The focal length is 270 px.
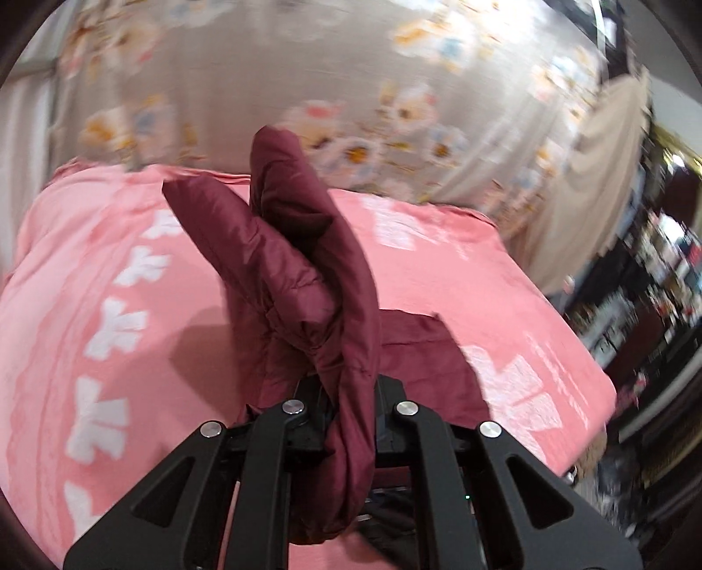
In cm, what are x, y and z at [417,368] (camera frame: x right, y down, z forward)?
(9.3, 11.9, 36.0)

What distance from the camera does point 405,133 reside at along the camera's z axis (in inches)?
27.96

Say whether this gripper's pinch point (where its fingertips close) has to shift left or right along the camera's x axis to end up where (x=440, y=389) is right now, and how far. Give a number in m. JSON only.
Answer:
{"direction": "right", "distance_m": 0.124}

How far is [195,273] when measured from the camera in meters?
0.421

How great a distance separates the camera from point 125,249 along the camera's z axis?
15.51 inches

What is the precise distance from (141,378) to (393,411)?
1.086 feet

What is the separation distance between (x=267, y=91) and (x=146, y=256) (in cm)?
44.8

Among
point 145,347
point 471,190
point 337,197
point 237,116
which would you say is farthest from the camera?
point 471,190

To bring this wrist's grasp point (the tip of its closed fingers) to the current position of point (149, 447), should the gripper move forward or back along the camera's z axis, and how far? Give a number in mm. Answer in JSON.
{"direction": "forward", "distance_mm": 57}

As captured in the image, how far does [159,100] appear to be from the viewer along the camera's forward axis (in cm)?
40.8

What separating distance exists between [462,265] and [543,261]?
64.1 centimetres

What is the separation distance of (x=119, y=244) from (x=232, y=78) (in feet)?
1.444

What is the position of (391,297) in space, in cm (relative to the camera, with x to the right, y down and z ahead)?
(7.8, 2.6, 52.0)

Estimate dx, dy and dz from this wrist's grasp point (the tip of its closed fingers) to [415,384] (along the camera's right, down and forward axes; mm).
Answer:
(86, 100, 205)

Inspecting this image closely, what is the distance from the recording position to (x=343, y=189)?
83.0 centimetres

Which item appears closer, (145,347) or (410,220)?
(145,347)

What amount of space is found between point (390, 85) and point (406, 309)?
0.572 metres

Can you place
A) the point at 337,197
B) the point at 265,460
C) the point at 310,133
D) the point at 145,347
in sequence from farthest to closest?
the point at 337,197 → the point at 310,133 → the point at 145,347 → the point at 265,460

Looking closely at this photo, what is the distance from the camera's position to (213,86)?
0.438 meters

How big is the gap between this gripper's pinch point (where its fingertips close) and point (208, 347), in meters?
0.275

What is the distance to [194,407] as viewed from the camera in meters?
0.250

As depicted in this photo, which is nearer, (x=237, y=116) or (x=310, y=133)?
(x=237, y=116)

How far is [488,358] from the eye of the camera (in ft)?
1.485

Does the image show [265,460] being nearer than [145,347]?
Yes

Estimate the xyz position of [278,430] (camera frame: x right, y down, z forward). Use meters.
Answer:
(-0.020, 0.040, 0.064)

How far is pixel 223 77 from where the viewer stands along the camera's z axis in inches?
16.84

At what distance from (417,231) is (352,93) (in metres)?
0.448
